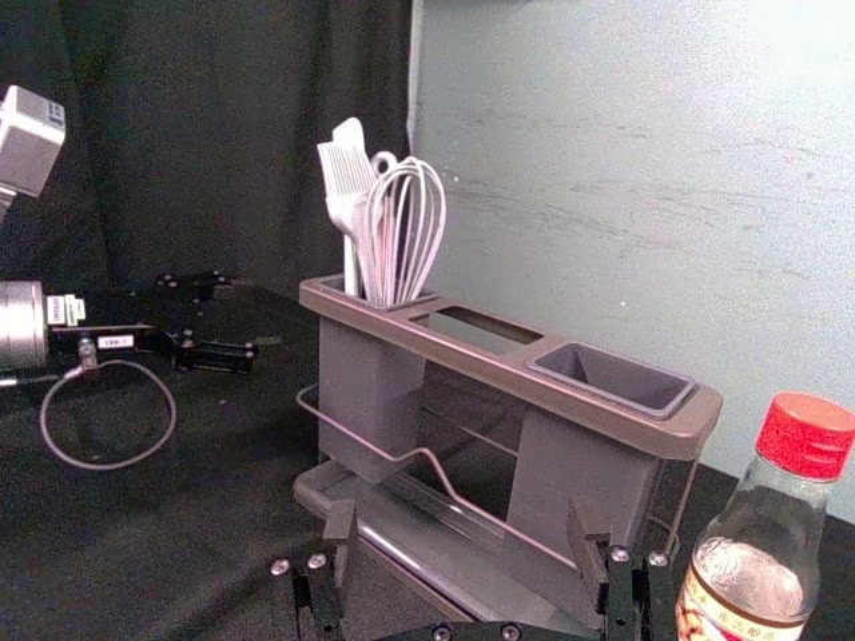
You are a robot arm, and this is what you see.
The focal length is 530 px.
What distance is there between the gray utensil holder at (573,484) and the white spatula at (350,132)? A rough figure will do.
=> 10 in
